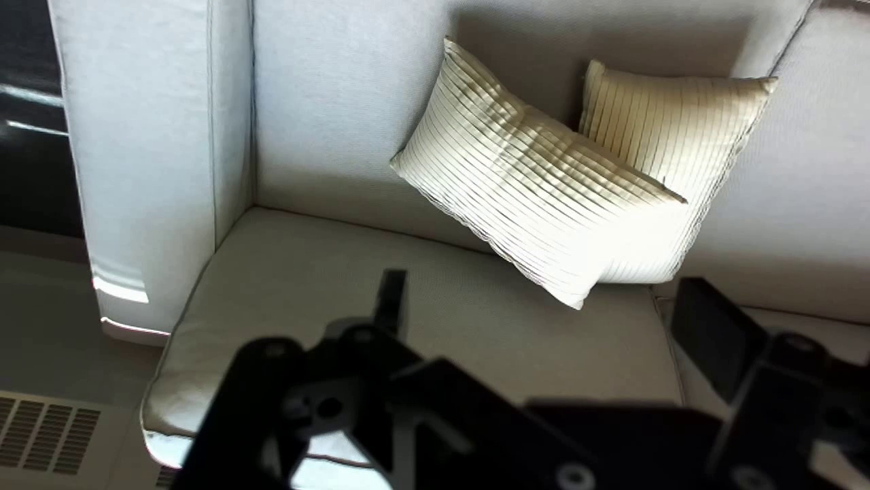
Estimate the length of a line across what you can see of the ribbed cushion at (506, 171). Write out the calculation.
Physical span ≈ 37.3 cm
Edge pixels: (424, 114), (617, 247)
Apparent span = √((617 − 424)² + (247 − 114)²) = 234 px
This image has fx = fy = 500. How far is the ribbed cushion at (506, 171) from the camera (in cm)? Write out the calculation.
Distance from the camera = focal length × physical span / apparent span = 500 × 37.3 / 234 = 79.7 cm
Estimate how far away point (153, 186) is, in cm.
83.7
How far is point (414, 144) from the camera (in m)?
0.846
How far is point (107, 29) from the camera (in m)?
0.712
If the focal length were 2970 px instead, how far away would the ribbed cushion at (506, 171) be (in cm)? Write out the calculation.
Distance from the camera = focal length × physical span / apparent span = 2970 × 37.3 / 234 = 473.4 cm
